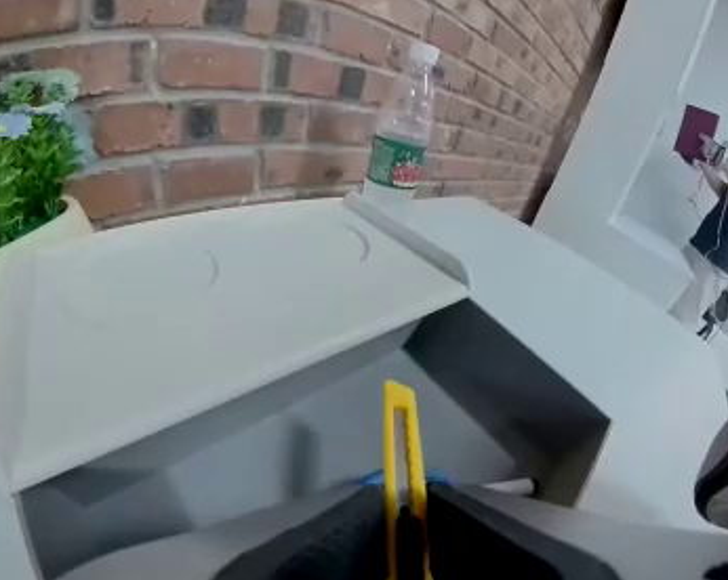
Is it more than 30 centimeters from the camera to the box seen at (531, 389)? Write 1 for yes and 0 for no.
0
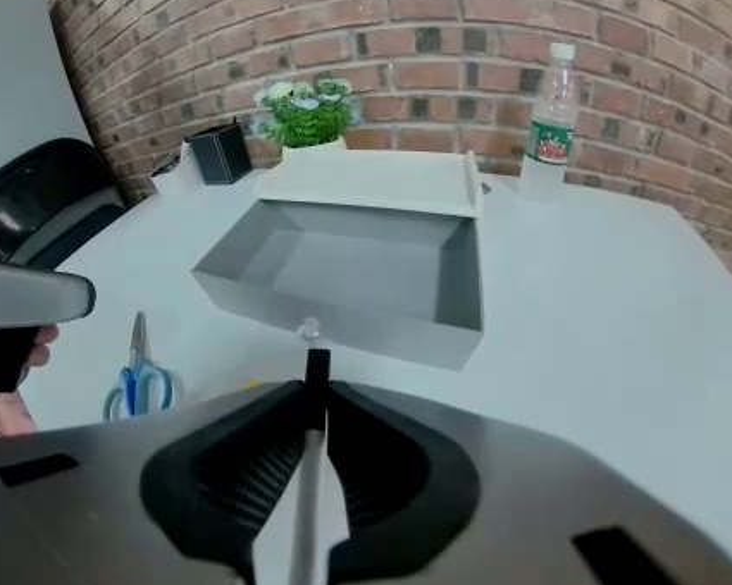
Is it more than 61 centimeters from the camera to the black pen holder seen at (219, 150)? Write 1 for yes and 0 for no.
0
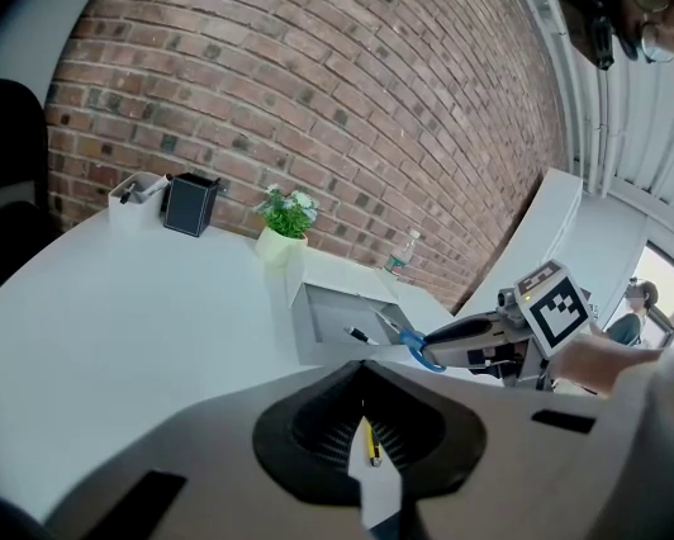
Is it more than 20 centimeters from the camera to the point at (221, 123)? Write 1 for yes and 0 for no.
1
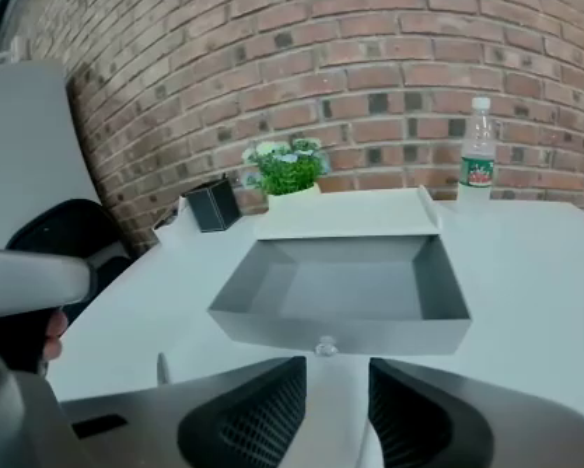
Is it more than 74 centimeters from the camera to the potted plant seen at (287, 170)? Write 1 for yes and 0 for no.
0
